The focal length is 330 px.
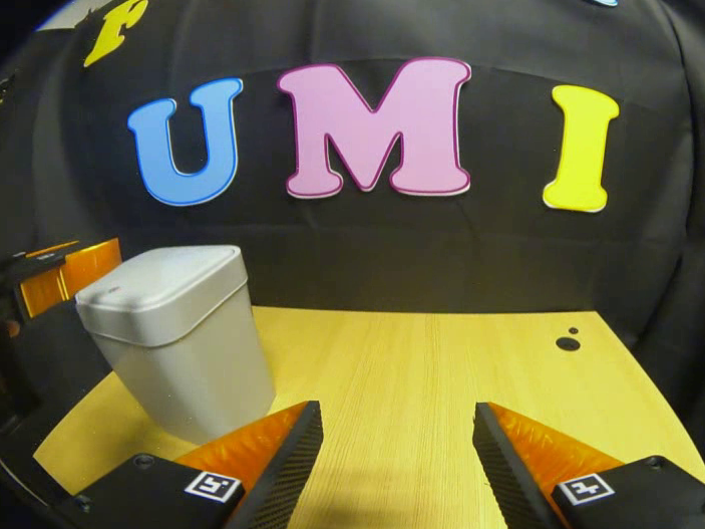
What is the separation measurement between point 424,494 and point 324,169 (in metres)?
0.627

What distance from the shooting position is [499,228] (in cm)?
59.2

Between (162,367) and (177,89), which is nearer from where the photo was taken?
(162,367)

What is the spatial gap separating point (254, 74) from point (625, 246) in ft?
2.992

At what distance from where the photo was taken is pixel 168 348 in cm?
29.6

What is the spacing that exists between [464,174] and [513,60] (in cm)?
28.7

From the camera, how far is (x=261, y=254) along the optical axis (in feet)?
2.364

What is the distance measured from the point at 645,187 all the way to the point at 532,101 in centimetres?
34.9

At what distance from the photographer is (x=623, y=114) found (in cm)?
41.1

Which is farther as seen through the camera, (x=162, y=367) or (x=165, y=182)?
(x=165, y=182)

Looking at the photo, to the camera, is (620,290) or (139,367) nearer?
(139,367)

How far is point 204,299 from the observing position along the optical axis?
33.7 centimetres

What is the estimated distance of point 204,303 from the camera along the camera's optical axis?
1.107 feet

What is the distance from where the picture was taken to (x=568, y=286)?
0.626 meters

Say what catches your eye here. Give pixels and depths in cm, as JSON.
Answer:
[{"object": "bin", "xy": [184, 353], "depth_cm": 31.0}]

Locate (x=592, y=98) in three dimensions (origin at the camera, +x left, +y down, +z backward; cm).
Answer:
(-45.5, -38.9, -41.6)

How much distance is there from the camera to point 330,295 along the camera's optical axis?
0.751m

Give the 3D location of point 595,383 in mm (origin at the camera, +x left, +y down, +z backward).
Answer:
(-447, 250, -431)
